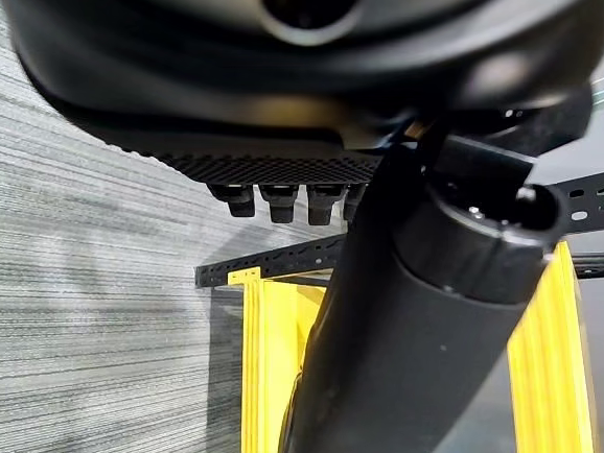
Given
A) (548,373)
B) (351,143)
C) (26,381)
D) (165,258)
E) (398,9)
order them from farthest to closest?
1. (165,258)
2. (26,381)
3. (548,373)
4. (351,143)
5. (398,9)

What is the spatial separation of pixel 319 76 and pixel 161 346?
2.126 feet

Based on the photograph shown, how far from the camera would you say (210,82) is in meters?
0.052

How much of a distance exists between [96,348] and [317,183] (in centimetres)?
58.0

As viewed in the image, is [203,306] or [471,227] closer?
[471,227]

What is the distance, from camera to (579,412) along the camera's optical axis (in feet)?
0.833

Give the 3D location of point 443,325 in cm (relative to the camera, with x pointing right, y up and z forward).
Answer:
(2.8, -2.0, 6.2)

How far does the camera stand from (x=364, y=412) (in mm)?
74

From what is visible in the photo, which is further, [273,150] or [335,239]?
[335,239]

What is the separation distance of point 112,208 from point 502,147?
2.070 ft

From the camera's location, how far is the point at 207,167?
0.272 ft

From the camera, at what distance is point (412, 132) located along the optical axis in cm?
6.1

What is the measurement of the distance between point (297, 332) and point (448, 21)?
1.876 feet

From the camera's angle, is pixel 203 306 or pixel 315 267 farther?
pixel 203 306

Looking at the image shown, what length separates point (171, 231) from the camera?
637 mm

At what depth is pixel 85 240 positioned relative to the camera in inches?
20.88

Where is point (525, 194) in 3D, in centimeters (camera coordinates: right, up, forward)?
(4.3, 0.6, 6.2)

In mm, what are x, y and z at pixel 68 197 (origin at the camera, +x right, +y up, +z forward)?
(-379, 46, 523)

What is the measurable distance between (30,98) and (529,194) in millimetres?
676

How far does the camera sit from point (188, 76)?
0.052 metres

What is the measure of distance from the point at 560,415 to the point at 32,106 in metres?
0.775

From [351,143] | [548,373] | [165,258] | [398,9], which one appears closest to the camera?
[398,9]

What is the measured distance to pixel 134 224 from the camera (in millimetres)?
588
